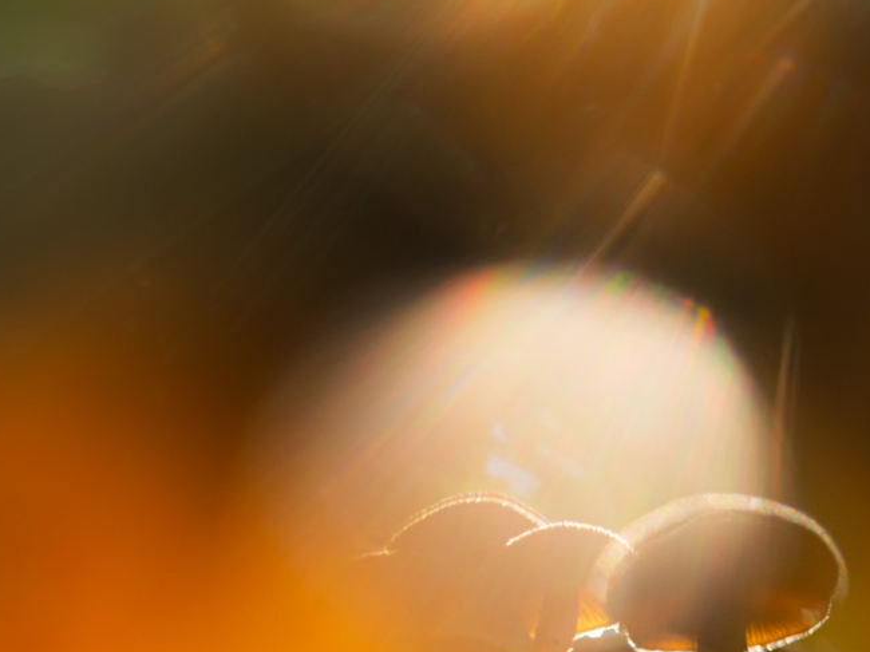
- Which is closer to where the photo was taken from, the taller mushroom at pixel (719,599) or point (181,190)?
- The taller mushroom at pixel (719,599)
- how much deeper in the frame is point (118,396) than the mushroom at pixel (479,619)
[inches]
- 1.8 inches
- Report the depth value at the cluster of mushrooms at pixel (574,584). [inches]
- 3.4 inches
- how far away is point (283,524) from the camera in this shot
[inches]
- 5.0 inches
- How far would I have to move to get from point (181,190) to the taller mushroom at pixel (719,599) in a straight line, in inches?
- 4.0 inches
